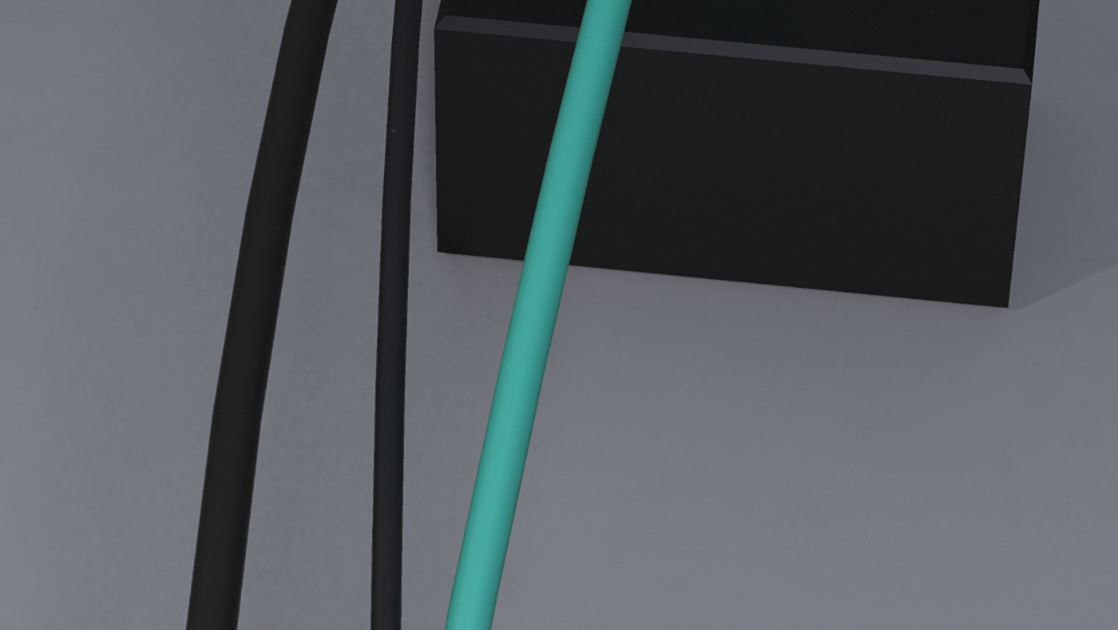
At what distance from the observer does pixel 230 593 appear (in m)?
0.560

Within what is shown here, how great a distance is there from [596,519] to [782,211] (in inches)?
3.00

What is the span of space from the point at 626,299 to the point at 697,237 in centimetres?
2.0

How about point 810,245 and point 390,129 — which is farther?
point 810,245

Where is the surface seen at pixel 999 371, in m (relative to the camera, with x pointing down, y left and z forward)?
(0.011, -0.087, 0.886)

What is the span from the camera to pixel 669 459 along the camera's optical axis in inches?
34.16

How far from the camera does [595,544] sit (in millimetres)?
851

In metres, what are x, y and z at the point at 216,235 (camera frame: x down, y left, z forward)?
(-0.016, 0.070, 0.913)

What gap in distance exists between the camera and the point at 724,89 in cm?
86.6

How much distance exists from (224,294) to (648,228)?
8.6cm

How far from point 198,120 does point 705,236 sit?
0.116 metres

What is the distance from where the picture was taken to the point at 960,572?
84.7 centimetres

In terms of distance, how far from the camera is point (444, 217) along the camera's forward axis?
2.952 feet

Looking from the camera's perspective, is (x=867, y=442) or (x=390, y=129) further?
(x=867, y=442)

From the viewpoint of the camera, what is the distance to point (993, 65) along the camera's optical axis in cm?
85.6

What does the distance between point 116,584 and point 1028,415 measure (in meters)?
0.181

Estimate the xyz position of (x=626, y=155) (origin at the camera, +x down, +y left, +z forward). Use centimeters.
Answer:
(-3.1, -1.3, 88.2)

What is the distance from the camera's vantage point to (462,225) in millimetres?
901

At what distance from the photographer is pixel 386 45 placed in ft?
3.136

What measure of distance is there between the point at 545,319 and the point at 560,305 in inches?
12.71
